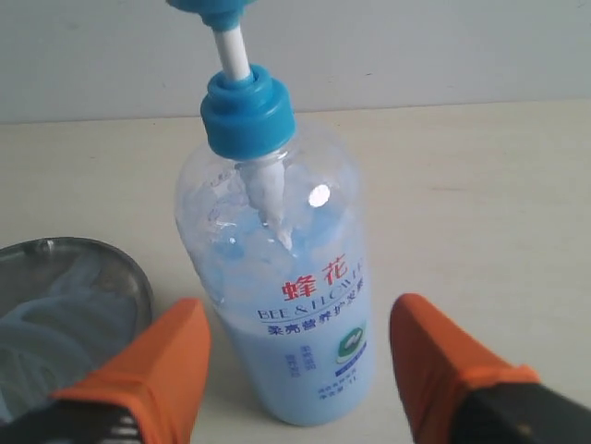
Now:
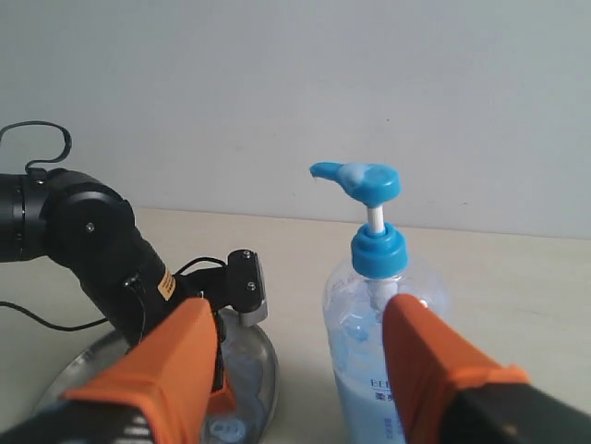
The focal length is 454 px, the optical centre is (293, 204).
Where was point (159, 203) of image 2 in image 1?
out of view
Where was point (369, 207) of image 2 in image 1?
[218, 30]
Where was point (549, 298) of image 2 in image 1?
[467, 169]
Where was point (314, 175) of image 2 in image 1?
out of view
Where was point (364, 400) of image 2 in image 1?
[256, 338]
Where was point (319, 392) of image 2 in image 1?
[212, 323]
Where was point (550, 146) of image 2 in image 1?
out of view
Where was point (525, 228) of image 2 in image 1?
[435, 96]
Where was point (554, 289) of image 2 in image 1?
[471, 160]
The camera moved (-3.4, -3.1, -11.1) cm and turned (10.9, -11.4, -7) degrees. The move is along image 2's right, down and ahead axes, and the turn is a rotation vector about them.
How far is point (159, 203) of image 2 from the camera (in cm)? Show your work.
Same point in image 1: out of view, so can't triangulate
Estimated depth ≈ 82.4 cm
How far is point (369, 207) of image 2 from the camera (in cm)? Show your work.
Same point in image 1: (218, 30)
Lens distortion: small
Corrected for the turn = (218, 30) rotated by (-10.9, 11.4, 7) degrees = (326, 123)
Disparity in y = 123 − 207 = -84 px
Pixels from centre = 123 − 204 = -81 px
Depth = (focal length × move down − pixels from centre × move ahead) / disparity = (454 × (-3.1) − (-81) × (-11.1)) / (-84) = (-1407.4 − 899.1) / (-84) = -2306.5 / (-84) = 27.5 cm
